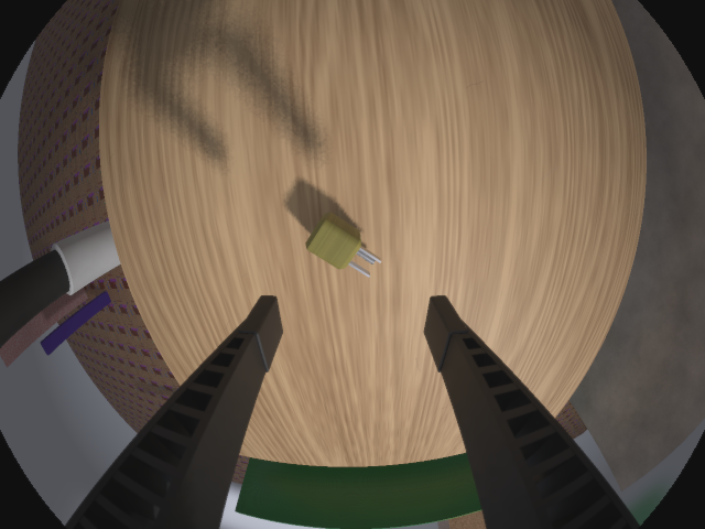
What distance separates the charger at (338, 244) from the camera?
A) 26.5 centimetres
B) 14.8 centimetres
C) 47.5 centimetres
B)
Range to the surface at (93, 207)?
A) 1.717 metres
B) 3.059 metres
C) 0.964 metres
C)
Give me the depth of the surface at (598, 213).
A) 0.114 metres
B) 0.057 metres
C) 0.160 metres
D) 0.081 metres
C)
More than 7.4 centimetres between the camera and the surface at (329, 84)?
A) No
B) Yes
B)
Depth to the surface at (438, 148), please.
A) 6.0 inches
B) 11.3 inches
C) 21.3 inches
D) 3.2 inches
A)
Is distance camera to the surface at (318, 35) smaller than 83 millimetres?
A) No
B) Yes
A)
